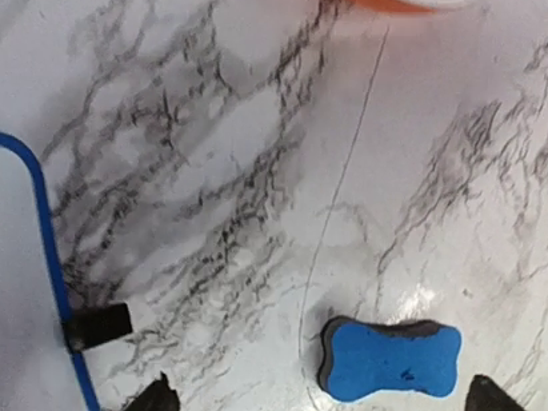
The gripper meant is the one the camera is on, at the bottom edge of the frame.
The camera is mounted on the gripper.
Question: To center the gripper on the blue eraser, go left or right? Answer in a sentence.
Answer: To reach the blue eraser, the hand has to go right.

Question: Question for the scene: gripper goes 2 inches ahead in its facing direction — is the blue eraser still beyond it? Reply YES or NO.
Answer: YES

